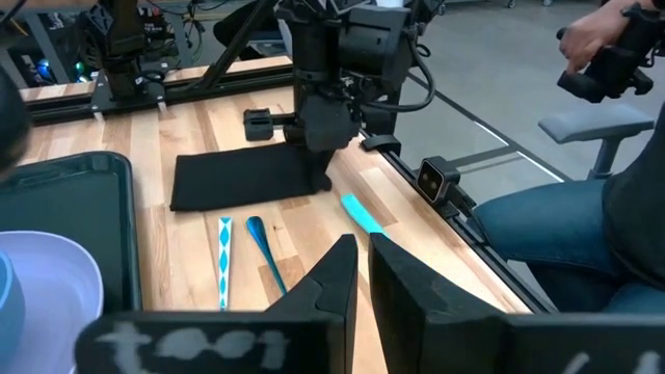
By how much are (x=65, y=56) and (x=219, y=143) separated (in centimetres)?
198.7

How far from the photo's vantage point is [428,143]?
2.275 meters

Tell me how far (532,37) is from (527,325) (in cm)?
526.2

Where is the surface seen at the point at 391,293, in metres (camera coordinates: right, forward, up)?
(0.013, 0.078, -0.024)

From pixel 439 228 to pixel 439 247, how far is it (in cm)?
3.3

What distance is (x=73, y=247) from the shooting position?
0.330m

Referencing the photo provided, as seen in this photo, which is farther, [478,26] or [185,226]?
[478,26]

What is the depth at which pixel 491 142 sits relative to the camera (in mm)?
2303

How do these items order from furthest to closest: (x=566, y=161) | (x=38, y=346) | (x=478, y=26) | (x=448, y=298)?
(x=478, y=26), (x=566, y=161), (x=38, y=346), (x=448, y=298)

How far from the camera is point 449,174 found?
413 millimetres

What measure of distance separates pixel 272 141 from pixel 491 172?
1818mm

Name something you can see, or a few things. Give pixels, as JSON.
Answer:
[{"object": "seated person", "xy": [582, 208]}]

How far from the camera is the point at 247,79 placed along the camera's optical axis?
0.723m

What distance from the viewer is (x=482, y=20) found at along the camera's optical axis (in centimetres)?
488.6

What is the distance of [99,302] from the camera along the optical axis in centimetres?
28.6

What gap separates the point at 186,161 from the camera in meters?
0.502

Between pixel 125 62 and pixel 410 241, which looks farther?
pixel 125 62

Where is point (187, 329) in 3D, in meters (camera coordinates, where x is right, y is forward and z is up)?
(-0.015, 0.035, -0.015)
